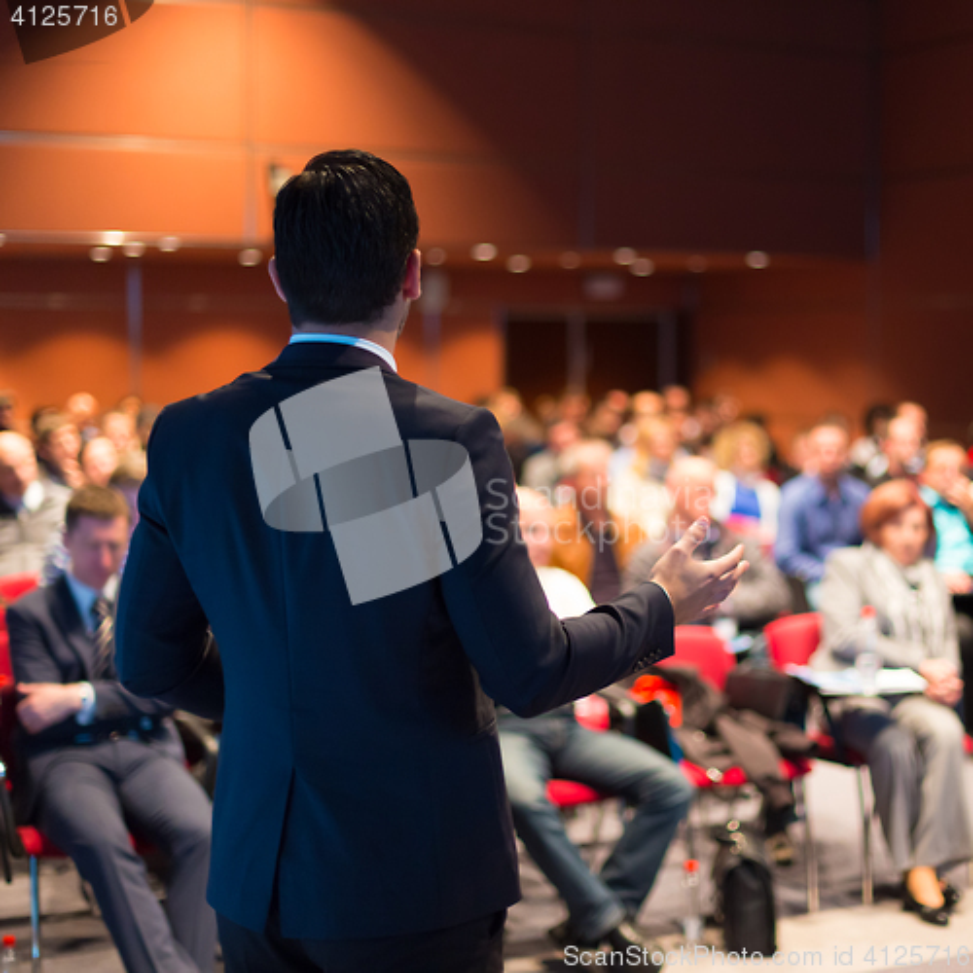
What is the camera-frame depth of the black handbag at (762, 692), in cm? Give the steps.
Edge pixels: (726, 680), (807, 704)
Actual size across the line of sight: about 29.2 cm
Size in pixels = sqrt((807 - 726)^2 + (704 - 680)^2) = 84 px
Focal length: about 1170 px
Distance from the camera = focal length * actual size / size in pixels = 1170 * 29.2 / 84 = 406.7 cm
